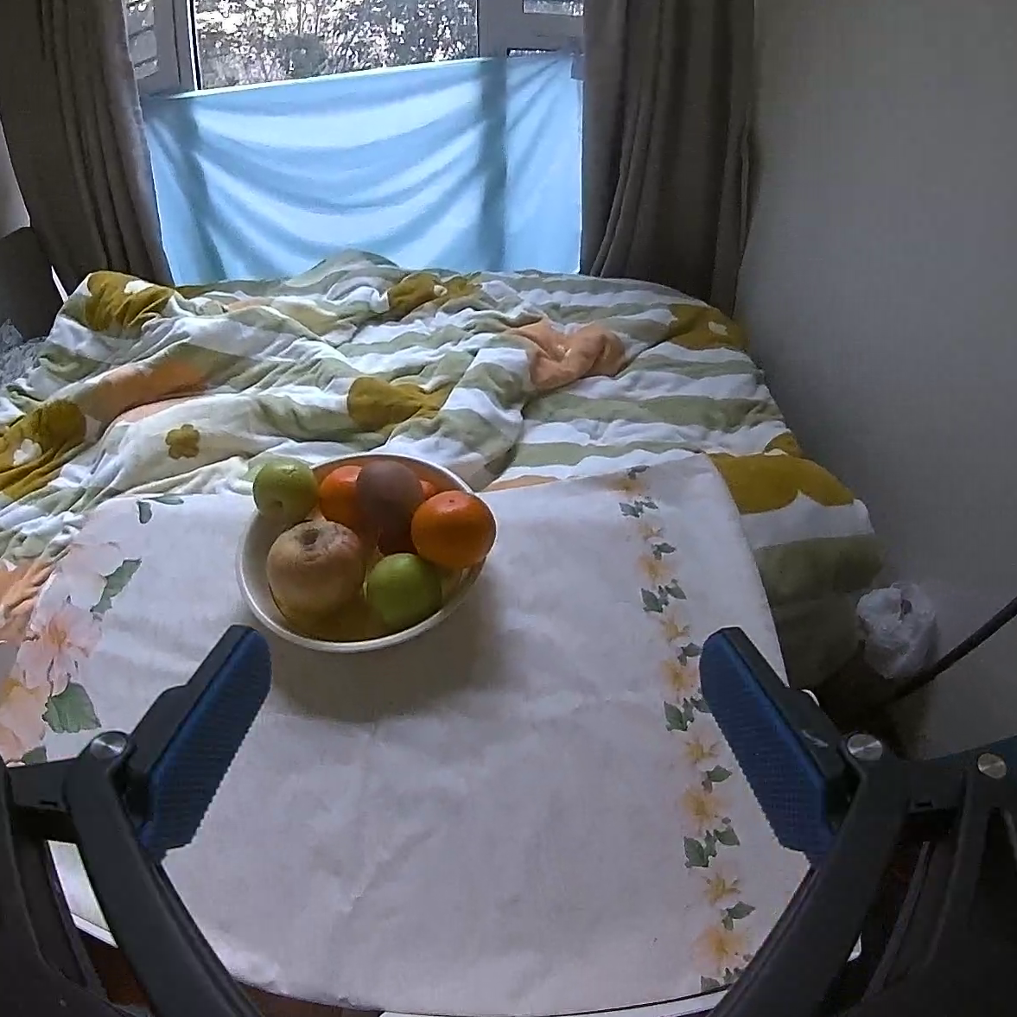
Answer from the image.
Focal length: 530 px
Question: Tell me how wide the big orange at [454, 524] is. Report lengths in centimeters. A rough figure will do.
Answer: Best guess: 6 centimeters.

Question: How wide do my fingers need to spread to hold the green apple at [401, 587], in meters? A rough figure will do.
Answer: Maybe 0.05 meters.

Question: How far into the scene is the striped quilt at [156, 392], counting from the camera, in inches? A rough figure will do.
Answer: I'd say 35 inches.

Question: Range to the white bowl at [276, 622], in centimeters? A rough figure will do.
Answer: The depth is 35 centimeters.

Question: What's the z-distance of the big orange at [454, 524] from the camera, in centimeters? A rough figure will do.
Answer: I'd estimate 36 centimeters.

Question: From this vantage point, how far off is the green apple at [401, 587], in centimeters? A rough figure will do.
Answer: It's about 35 centimeters away.

